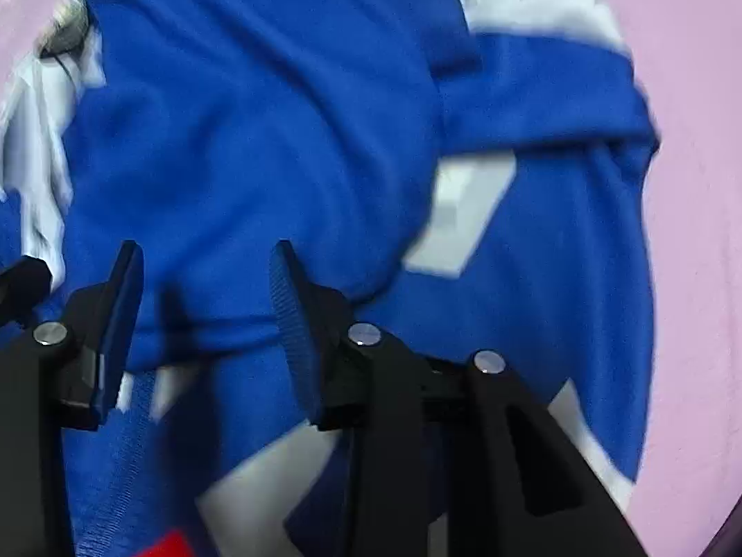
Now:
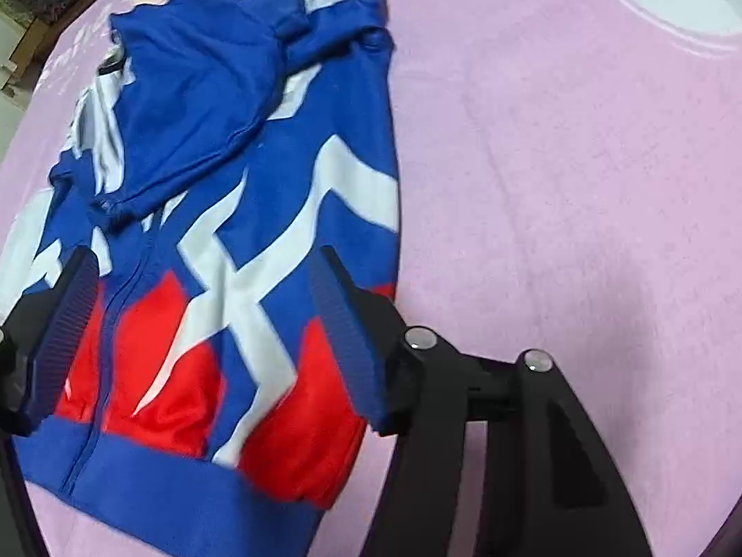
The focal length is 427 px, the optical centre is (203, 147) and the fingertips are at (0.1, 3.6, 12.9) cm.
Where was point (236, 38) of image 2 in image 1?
[336, 47]
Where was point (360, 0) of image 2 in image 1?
[613, 61]
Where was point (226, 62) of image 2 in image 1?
[316, 96]
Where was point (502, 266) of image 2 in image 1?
out of view
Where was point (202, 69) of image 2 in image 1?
[247, 93]
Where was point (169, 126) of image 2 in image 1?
[173, 205]
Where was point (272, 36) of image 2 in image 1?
[425, 68]
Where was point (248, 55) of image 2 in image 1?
[375, 98]
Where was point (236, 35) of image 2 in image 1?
[336, 40]
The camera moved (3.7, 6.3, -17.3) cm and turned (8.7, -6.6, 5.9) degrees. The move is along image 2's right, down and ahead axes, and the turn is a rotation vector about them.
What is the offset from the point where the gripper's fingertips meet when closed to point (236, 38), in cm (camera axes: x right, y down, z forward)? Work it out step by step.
Match in image 1: (336, 47)
Lens distortion: small
Without the rotation = (336, 47) rotated by (-8.7, 6.6, -5.9) degrees = (380, 95)
Disparity in x = 380 − 236 = 144 px
Pixels from centre = 380 − 203 = 177 px
Depth = (focal length × move right − pixels from centre × move ahead) ÷ disparity = (427 × 3.7 − 177 × (-17.3)) ÷ 144 = (1579.9 − (-3062.1)) ÷ 144 = 4642 ÷ 144 = 32.2 cm
Right of the camera ≈ 2.5 cm
Down from the camera ≈ -8.4 cm
From the fingertips = (right, down, depth) − fingertips = (2.5, -8.4, 32.2) − (0.1, 3.6, 12.9) = (2.4, -12.0, 19.3) cm
If I closed now, would that point be between the fingertips? no
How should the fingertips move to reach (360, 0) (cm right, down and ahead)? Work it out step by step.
Match in image 1: (613, 61)
Lens distortion: too large to triangulate
Estimated depth ≈ 25.1 cm
Right of the camera ≈ 10.1 cm
Down from the camera ≈ -9.5 cm
From the fingertips = (right, down, depth) − fingertips = (10.1, -9.5, 25.1) − (0.1, 3.6, 12.9) = (10.0, -13.1, 12.2) cm
If I closed now, would that point be between the fingertips? no
